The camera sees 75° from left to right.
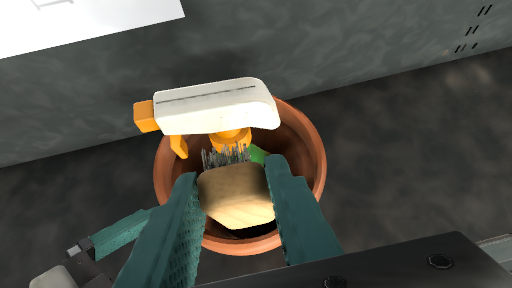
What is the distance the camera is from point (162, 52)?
1.206ft

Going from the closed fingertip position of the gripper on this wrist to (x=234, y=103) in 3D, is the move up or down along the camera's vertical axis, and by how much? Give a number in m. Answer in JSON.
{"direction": "up", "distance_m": 0.048}

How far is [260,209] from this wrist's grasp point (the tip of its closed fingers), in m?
0.020

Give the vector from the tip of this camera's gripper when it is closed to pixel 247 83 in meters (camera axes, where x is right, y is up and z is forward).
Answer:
(0.006, 0.063, 0.044)

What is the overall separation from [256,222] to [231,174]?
78 mm

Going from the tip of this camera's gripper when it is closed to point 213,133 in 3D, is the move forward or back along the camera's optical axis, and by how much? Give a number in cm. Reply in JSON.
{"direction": "forward", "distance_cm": 7.4}

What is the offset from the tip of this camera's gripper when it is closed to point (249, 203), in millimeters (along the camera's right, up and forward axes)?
(8, -7, -20)

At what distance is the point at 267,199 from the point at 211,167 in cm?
3.5

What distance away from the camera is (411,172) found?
1.407 ft

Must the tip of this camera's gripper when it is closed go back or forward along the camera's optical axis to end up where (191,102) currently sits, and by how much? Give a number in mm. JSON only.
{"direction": "forward", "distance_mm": 37}

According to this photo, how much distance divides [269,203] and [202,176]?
3.9cm

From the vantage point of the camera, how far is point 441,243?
0.228 feet

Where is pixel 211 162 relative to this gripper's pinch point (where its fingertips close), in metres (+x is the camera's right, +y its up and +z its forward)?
(-0.012, 0.012, -0.005)

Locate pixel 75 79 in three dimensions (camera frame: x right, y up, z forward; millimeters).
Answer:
(-200, 71, 373)

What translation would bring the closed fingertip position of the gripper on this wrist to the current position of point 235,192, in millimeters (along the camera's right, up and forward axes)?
(2, -1, -26)

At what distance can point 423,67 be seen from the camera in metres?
0.504

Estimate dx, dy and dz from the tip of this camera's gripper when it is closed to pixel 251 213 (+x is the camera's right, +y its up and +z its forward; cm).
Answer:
(0.9, -1.8, 0.8)

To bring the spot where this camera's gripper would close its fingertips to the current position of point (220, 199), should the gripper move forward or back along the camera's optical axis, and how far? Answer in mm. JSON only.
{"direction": "back", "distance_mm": 26}

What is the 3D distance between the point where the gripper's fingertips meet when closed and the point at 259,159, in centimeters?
12.6

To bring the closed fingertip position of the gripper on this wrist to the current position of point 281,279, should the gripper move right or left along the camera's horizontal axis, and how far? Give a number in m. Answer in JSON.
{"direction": "right", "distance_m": 0.017}
